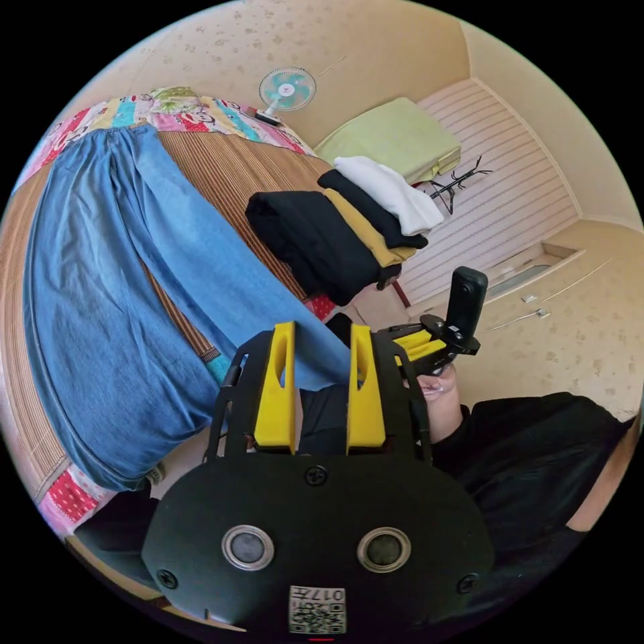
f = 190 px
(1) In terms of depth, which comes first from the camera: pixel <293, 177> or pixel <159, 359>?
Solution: Pixel <159, 359>
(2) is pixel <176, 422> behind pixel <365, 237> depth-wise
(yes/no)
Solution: No
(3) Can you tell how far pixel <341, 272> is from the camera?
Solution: 0.465 meters
